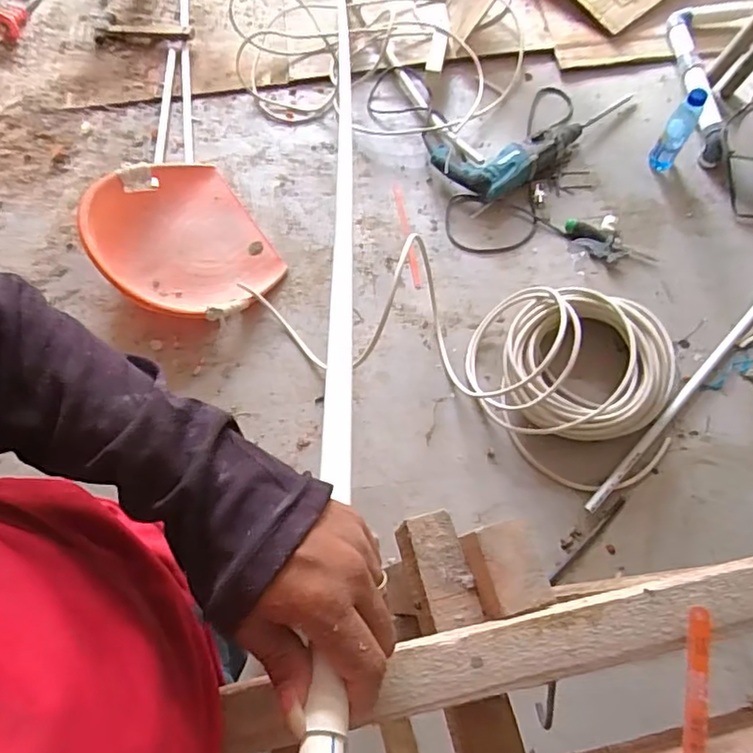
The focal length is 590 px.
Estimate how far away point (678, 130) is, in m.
1.423
